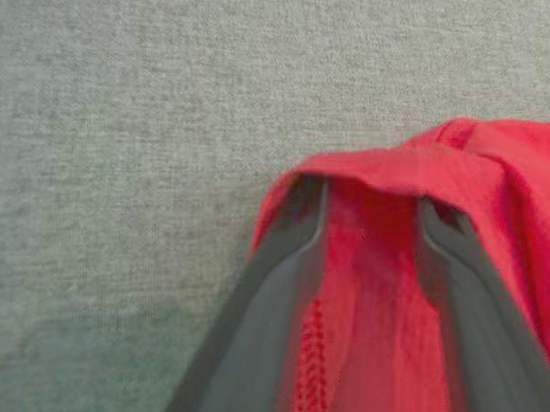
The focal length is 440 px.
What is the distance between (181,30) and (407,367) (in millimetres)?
107

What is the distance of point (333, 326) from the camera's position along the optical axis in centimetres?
10.9

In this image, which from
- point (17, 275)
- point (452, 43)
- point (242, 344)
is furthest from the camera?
point (452, 43)

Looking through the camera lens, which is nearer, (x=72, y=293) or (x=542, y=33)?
(x=72, y=293)

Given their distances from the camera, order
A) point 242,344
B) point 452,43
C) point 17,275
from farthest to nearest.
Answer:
point 452,43 > point 17,275 > point 242,344

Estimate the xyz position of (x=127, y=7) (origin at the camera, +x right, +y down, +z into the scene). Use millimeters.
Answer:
(-40, -54, 121)

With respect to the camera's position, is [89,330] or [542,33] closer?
[89,330]

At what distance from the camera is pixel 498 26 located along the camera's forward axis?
146 mm

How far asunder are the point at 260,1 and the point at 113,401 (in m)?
0.109

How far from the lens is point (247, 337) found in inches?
2.67

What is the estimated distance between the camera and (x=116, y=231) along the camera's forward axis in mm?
108

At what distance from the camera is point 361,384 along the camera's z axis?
10.7 cm

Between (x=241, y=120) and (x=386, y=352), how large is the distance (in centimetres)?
7.0

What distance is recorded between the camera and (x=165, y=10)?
12.2 cm

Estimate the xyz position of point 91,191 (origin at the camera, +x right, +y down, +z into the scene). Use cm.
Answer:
(-4.1, -0.4, 10.9)

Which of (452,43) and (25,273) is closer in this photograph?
(25,273)

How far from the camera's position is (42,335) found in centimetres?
10.1

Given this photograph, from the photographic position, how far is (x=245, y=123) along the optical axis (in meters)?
0.119

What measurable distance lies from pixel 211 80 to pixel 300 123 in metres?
0.027

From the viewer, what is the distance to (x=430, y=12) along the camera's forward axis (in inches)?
5.53

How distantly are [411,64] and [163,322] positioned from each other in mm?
103

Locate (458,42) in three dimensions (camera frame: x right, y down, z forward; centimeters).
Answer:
(6.4, -5.8, 14.0)
